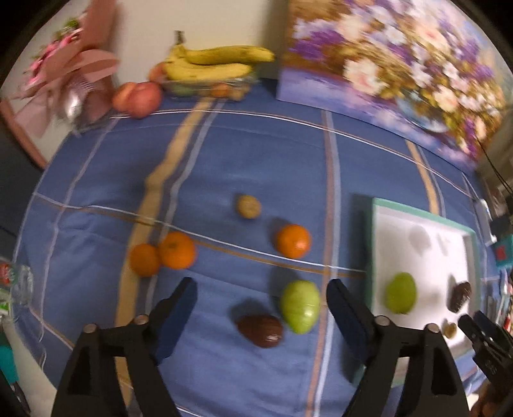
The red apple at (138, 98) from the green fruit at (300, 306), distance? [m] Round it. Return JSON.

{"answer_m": 0.41}

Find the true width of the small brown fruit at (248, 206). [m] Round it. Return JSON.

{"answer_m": 0.03}

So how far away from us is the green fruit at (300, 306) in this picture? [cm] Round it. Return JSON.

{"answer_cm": 16}

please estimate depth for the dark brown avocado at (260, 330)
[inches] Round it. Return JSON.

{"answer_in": 6}

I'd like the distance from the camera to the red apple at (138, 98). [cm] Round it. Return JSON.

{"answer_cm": 25}

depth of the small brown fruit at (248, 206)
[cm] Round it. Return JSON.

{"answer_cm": 21}

